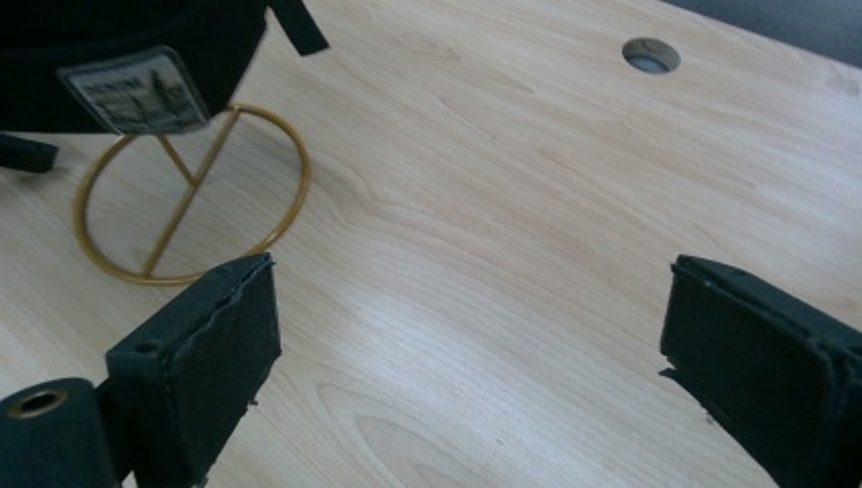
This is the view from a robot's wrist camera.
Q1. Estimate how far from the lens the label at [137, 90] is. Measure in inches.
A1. I'd estimate 5.9 in.

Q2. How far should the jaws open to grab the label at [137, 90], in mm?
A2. Best guess: 38 mm.

